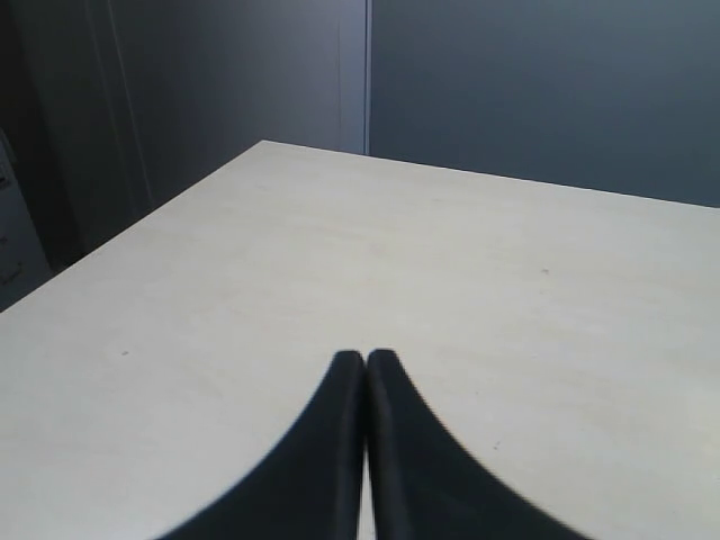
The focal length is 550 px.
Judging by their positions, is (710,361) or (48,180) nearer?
(710,361)

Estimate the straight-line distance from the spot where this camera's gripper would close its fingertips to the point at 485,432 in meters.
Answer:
0.267

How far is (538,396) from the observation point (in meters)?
0.388

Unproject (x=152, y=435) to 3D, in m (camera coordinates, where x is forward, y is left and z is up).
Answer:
(0.346, 0.127, -0.118)

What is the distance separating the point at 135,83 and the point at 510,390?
1347 millimetres

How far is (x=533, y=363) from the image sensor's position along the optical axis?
16.37 inches

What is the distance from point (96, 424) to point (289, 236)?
0.891 ft

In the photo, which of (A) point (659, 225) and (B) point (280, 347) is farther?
(A) point (659, 225)

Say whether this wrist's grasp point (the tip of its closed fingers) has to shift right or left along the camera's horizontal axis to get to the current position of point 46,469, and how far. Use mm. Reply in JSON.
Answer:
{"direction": "left", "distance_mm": 182}

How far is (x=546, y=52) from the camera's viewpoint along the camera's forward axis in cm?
96.3

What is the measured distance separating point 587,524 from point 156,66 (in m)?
1.369

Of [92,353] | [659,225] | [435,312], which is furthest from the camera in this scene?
[659,225]

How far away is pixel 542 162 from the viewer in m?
1.067

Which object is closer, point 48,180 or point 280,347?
point 280,347

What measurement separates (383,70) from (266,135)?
13.99 inches

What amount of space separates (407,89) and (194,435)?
0.852 m

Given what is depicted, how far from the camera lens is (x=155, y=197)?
63.42 inches

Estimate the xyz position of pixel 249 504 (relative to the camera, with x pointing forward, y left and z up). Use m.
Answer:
(0.065, 0.013, -0.030)

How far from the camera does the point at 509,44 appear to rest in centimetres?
97.3

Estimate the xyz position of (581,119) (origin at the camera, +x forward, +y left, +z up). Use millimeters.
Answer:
(1000, -400, 225)

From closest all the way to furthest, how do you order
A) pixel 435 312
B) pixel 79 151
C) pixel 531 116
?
pixel 435 312
pixel 531 116
pixel 79 151

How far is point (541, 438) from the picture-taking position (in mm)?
355

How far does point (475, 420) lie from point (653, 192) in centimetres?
83.8

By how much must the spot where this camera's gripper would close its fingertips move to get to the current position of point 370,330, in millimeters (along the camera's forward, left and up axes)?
(326, -9, -37)

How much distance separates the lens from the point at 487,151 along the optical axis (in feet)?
3.559

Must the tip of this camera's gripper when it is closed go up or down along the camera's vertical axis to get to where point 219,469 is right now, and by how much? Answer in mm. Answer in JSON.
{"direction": "down", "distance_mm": 99}

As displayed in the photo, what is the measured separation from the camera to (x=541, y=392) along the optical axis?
0.391 meters
